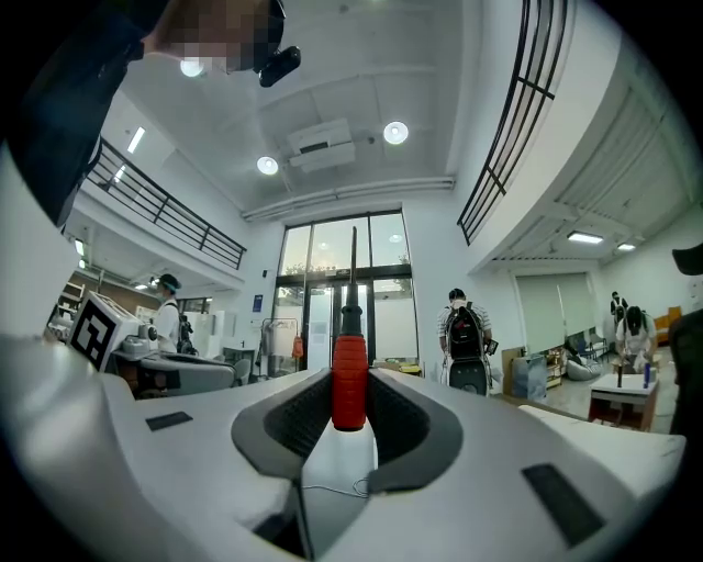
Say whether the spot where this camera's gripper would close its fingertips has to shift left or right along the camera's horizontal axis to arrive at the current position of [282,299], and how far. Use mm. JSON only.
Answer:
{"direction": "left", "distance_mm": 1758}

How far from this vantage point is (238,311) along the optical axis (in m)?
4.125

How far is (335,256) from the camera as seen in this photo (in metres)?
4.181

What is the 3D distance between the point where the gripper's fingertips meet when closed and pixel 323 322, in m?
3.803

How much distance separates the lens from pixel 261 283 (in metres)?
4.204

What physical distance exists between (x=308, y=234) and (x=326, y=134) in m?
2.612

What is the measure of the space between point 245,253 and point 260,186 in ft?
6.936

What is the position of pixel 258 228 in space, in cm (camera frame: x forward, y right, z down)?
(485.3, -297.6, -188.2)

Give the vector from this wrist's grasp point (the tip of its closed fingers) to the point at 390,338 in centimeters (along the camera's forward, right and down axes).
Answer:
(325.7, 84.6, 103.7)

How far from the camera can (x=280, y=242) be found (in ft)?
14.948

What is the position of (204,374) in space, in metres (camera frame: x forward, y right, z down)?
(0.147, -0.174, 0.105)

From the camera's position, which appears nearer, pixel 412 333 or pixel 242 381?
pixel 242 381

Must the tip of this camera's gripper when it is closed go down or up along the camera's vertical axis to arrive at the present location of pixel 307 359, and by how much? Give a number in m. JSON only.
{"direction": "down", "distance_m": 1.626}

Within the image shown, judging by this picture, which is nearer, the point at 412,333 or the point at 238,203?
the point at 412,333

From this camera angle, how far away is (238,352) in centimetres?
352.8

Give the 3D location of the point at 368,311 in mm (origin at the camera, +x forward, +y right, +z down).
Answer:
(3629, 397, 540)

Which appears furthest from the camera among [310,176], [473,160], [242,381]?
[310,176]

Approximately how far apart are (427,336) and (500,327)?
1520 mm

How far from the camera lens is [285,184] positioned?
4.275m

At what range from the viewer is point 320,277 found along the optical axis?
4.068 meters

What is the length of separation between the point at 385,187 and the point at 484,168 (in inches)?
93.63

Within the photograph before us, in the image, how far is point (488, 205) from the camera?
7.262 ft

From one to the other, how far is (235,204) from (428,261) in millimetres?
5783

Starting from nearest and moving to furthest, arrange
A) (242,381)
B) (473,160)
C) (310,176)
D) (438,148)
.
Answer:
(242,381) → (473,160) → (438,148) → (310,176)

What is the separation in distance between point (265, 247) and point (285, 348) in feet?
9.613

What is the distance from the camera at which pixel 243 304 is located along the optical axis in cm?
415.6
